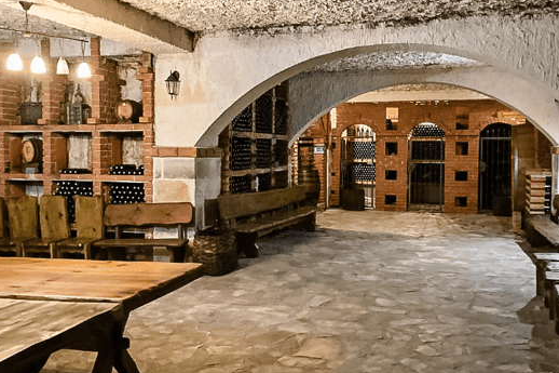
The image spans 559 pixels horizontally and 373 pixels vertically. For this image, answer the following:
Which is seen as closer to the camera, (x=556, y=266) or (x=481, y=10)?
(x=556, y=266)

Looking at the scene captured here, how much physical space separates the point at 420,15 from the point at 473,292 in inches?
108

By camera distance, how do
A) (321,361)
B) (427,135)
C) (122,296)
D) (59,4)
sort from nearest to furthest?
(122,296), (321,361), (59,4), (427,135)

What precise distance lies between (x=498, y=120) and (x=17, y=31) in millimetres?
10100

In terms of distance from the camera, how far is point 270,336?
4286mm

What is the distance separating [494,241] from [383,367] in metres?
5.82

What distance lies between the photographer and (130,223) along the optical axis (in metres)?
6.61

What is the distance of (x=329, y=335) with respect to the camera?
4308 mm

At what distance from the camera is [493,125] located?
13.9 meters

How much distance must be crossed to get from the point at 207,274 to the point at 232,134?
2.11 meters

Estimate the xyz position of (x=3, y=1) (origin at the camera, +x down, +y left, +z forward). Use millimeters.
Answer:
(-1434, 2142, 4478)

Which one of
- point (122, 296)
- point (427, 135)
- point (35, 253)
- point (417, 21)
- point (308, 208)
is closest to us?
point (122, 296)

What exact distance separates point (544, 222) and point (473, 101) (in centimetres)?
593

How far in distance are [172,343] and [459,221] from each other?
8.70 meters

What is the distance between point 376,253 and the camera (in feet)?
25.6

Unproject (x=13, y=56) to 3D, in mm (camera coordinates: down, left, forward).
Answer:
(-1239, 2544, 5511)

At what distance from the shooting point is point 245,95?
6.47m

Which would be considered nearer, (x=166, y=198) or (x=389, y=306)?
(x=389, y=306)

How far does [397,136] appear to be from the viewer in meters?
13.8

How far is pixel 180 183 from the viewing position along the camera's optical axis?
6.73 metres

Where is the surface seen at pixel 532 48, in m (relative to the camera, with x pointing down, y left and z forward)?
(-1.32, -2.42, 5.43)

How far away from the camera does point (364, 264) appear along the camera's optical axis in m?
7.05

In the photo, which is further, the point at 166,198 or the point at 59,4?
the point at 166,198
